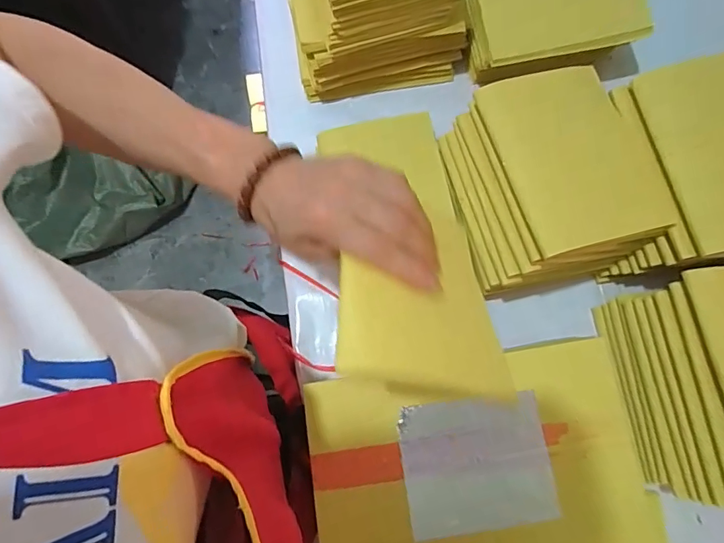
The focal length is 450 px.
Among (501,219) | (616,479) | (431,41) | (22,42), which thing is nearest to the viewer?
(22,42)

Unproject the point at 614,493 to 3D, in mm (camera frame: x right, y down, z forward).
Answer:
(177, 156, 317)

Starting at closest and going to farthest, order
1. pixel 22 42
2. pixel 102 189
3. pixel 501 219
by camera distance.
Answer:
pixel 22 42 < pixel 501 219 < pixel 102 189

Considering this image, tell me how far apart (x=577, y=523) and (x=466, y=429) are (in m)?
0.094

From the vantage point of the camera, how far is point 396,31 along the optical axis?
42.6cm

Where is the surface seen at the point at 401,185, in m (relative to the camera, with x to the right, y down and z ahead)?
(0.025, -0.053, 0.282)

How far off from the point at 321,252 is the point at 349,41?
0.807ft

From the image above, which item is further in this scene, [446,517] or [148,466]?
[446,517]

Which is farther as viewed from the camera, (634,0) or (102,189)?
(102,189)

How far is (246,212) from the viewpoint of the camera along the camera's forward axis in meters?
0.298

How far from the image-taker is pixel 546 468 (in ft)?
1.055

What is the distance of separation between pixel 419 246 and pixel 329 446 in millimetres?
164

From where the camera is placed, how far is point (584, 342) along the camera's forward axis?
34.8 cm

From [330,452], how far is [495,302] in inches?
8.67

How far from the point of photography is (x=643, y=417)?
1.295 feet

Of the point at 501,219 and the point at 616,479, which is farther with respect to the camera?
the point at 501,219

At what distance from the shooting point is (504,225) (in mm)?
380

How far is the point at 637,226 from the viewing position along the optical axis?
337 mm

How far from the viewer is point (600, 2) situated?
64.1 centimetres

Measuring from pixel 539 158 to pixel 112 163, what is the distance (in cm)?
125.0

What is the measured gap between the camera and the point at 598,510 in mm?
314

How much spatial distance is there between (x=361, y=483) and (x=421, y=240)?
0.181 meters

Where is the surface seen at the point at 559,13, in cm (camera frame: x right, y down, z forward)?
(29.0, -37.9, 66.3)
